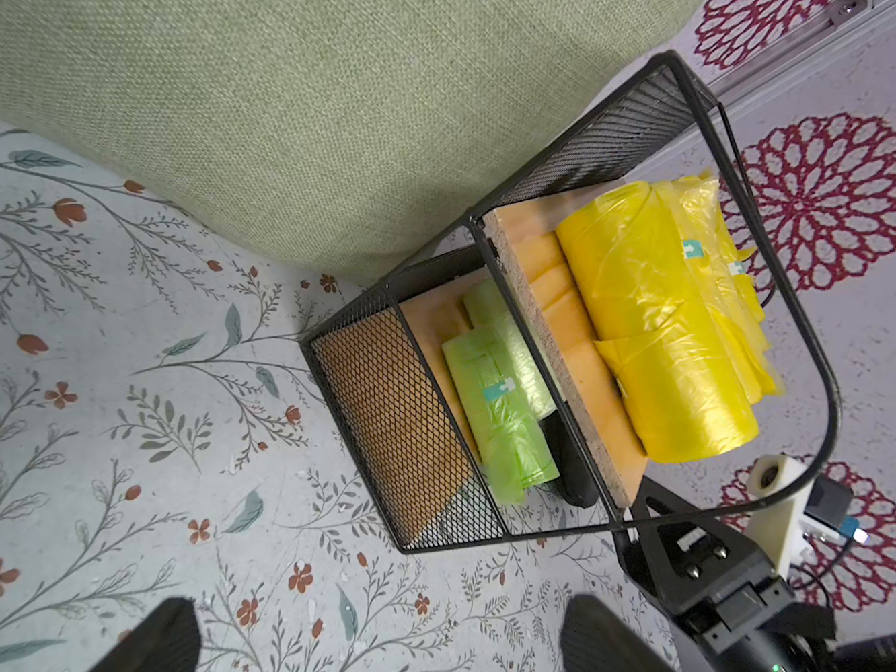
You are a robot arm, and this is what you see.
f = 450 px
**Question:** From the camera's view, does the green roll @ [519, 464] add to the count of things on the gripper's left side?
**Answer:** no

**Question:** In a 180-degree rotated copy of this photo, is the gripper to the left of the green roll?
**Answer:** no

